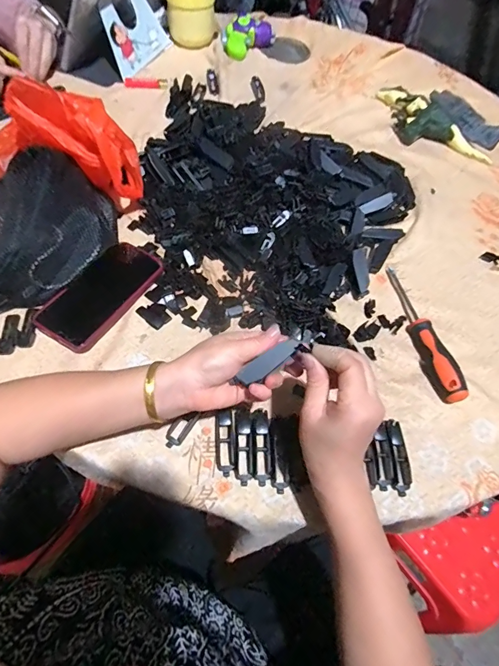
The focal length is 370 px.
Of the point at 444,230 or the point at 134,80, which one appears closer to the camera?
the point at 444,230

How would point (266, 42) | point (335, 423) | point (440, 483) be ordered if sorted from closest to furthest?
point (335, 423) < point (440, 483) < point (266, 42)

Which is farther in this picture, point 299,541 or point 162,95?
point 162,95

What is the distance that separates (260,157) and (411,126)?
343mm

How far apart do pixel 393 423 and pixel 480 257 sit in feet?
1.057

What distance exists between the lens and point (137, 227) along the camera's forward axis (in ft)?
1.743

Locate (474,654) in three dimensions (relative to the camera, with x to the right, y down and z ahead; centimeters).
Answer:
(53.5, 76.5, 88.4)

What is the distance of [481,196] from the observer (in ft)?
2.075

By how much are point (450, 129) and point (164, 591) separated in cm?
83.4

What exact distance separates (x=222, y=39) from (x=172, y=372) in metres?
0.817

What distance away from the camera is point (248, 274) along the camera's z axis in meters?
0.506

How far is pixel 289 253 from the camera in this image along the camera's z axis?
49.3 centimetres

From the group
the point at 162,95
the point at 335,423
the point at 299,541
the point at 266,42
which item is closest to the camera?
the point at 335,423

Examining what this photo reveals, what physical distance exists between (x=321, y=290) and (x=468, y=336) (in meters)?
0.204

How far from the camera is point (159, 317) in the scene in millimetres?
466

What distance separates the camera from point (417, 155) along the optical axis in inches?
26.28

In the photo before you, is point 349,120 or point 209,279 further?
point 349,120

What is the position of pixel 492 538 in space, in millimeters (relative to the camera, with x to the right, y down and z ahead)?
(425, 360, 651)

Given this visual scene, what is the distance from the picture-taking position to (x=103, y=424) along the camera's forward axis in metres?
0.337

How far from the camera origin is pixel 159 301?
475mm

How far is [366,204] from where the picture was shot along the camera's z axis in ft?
1.863

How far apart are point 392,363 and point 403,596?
0.241 metres

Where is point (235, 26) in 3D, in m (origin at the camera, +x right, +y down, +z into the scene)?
(-0.031, -0.663, 0.803)
